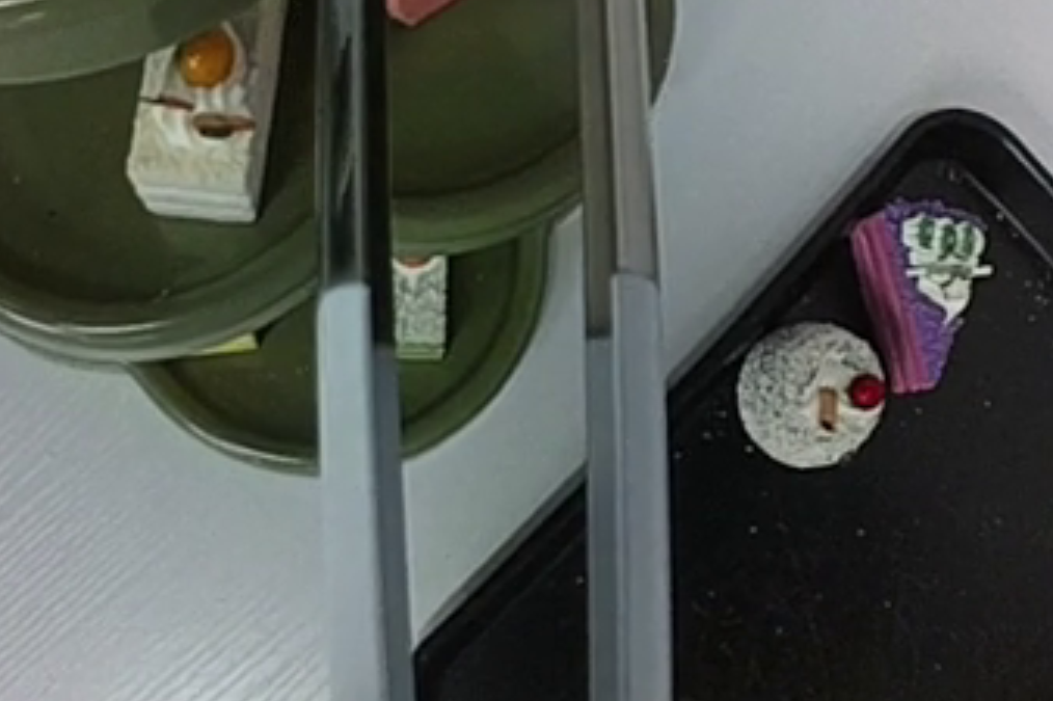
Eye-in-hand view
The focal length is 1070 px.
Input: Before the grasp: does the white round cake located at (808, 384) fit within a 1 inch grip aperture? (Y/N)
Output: N
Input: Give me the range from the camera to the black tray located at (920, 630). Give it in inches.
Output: 15.1 inches
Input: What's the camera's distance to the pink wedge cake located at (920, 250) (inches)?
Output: 15.2 inches
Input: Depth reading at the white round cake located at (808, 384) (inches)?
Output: 14.6 inches
